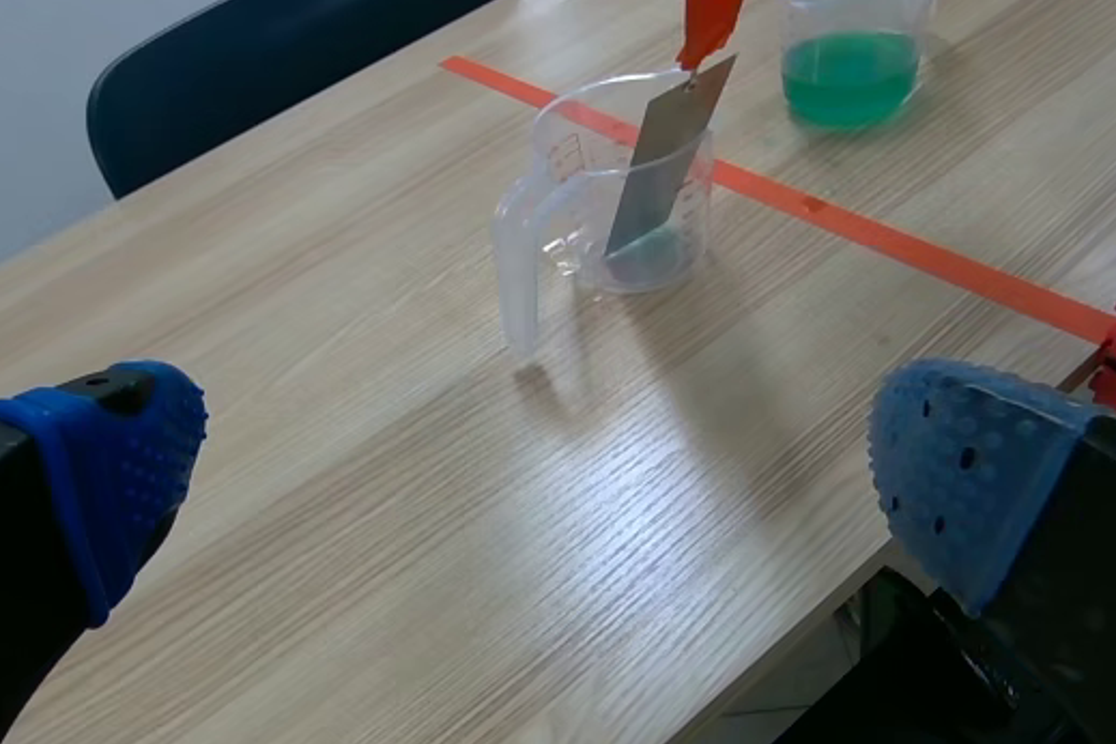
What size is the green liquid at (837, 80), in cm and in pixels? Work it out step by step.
Actual size ≈ 7.3 cm
Endpoints: (783, 80), (914, 80)
Size in the image = 914 − 783 = 131 px
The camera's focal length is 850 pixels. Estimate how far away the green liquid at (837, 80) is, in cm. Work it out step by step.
Depth = focal length × actual size / size in the image = 850 × 7.3 / 131 = 47.4 cm
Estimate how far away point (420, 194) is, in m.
0.574
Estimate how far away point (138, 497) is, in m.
0.098
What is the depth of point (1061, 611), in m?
0.083
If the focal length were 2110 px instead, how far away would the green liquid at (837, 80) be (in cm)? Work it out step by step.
Depth = focal length × actual size / size in the image = 2110 × 7.3 / 131 = 117.6 cm
